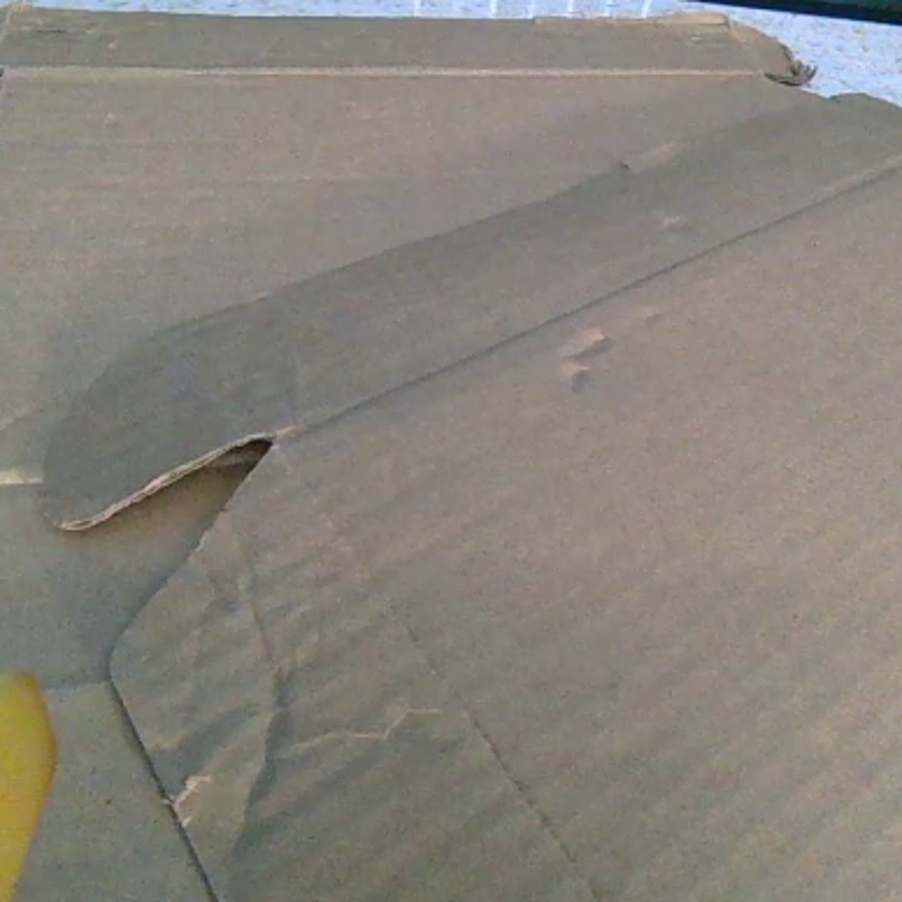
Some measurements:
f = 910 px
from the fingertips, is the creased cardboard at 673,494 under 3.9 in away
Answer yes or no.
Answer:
no
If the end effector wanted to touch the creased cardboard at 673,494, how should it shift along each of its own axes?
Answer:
1.6 in right, then 1.8 in down, then 4.5 in forward
